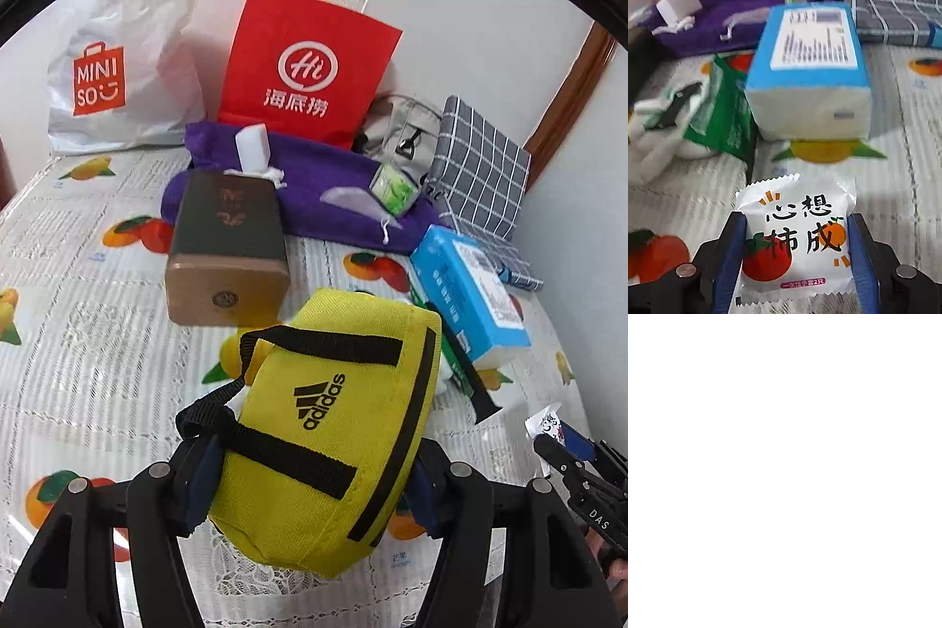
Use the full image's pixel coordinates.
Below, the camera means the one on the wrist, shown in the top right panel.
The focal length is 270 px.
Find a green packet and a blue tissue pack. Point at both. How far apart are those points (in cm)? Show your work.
Green packet: pixel (721, 112), depth ≈ 21.2 cm
Blue tissue pack: pixel (808, 72), depth ≈ 18.3 cm
Difference in the image plane ≈ 7.3 cm
Depth difference = 21.2 - 18.3 = 2.9 cm
Straight-line distance = √(difference in the image plane² + depth difference²) = √(7.3² + 2.9²) = 7.9 cm
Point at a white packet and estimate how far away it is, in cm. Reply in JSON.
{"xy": [797, 243], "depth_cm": 11.1}
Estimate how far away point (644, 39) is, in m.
0.297
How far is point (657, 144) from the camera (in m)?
0.207
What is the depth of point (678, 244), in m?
0.169
